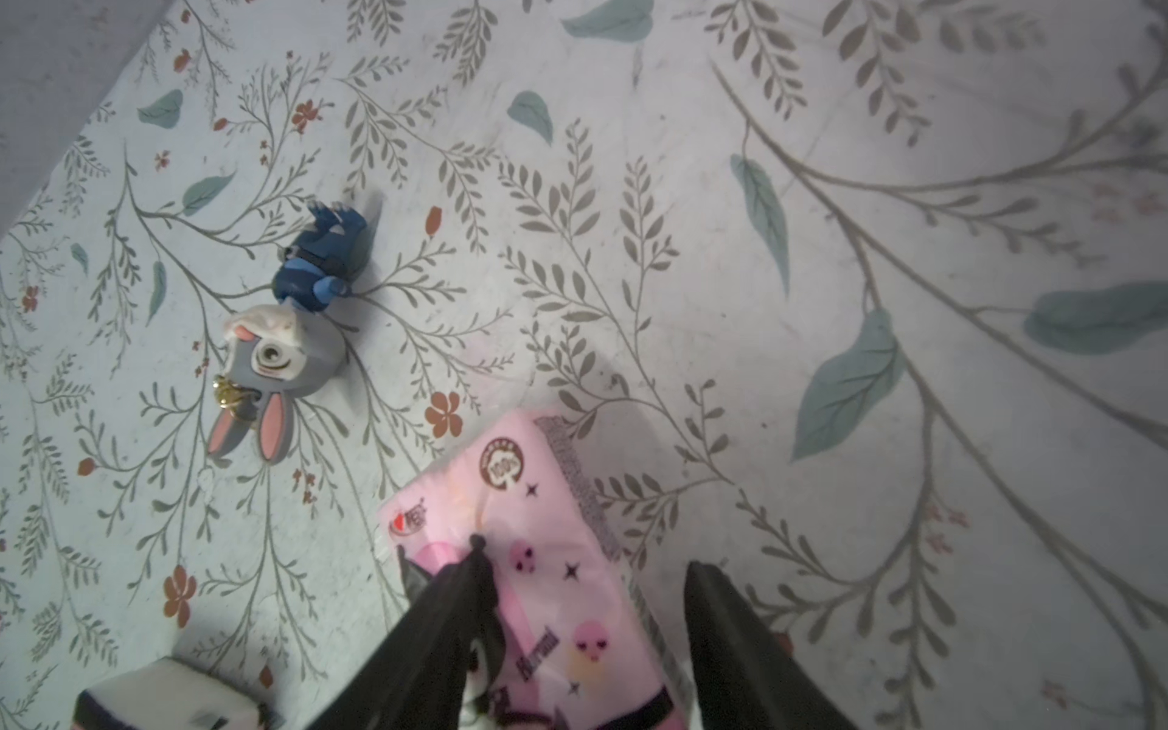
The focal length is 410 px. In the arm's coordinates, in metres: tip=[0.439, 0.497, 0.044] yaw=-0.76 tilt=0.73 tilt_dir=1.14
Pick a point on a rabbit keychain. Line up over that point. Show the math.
Rabbit keychain: at (278, 341)
Where the gripper would land: (581, 590)
Error right in the image ≈ -0.092 m
Error up in the image ≈ 0.059 m
Image right, in the arm's axes = (cos(yaw), sin(yaw)) = (cos(-0.76), sin(-0.76)) = (0.725, -0.689)
Image up, in the arm's axes = (-sin(yaw), cos(yaw)) = (0.689, 0.725)
Move = error right × image right + error up × image up = -0.092 × (0.725, -0.689) + 0.059 × (0.689, 0.725) = (-0.026, 0.106) m
Target = tip + move = (0.439, 0.497) + (-0.026, 0.106) = (0.413, 0.603) m
Distance to move = √((-0.026)² + 0.106²) = 0.109 m
Already lined up (within 0.02 m)? 0.109 ≥ 0.02, so no
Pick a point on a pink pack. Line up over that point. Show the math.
Pink pack: at (543, 499)
Where the gripper would land: (581, 590)
Error right in the image ≈ -0.005 m
Error up in the image ≈ 0.020 m
Image right, in the arm's axes = (cos(yaw), sin(yaw)) = (cos(-0.76), sin(-0.76)) = (0.725, -0.689)
Image up, in the arm's axes = (-sin(yaw), cos(yaw)) = (0.689, 0.725)
Move = error right × image right + error up × image up = -0.005 × (0.725, -0.689) + 0.020 × (0.689, 0.725) = (0.010, 0.018) m
Target = tip + move = (0.439, 0.497) + (0.010, 0.018) = (0.449, 0.515) m
Distance to move = √(0.010² + 0.018²) = 0.021 m
Already lined up (within 0.02 m)? 0.021 ≥ 0.02, so no
